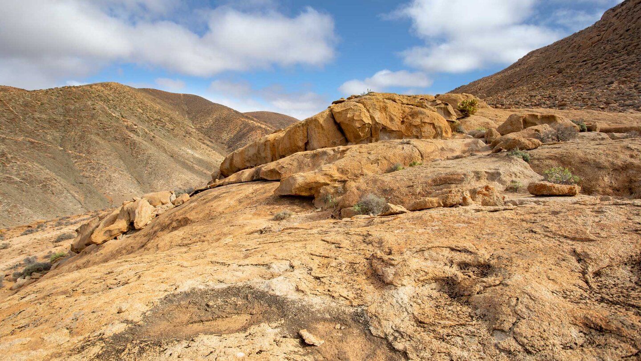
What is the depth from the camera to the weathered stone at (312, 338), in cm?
248.6
